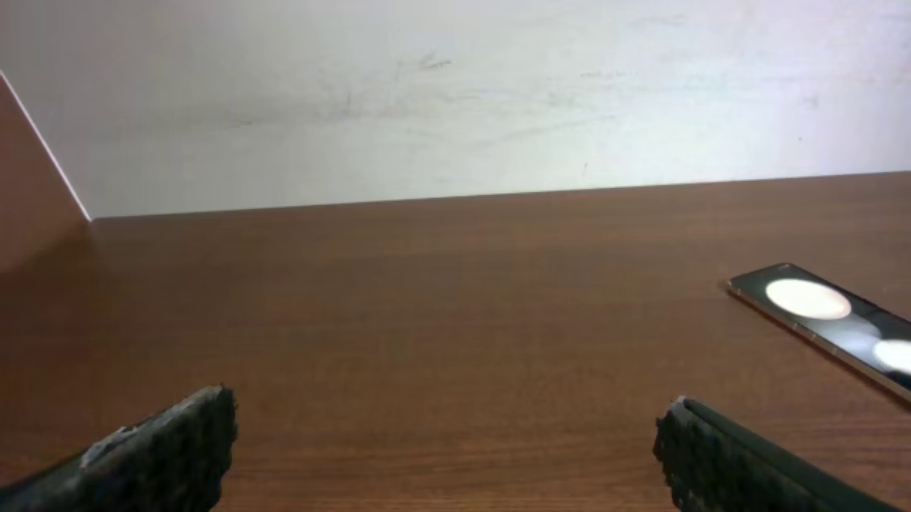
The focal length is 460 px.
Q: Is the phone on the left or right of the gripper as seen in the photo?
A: Right
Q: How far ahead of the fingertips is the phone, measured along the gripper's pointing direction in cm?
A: 21.8 cm
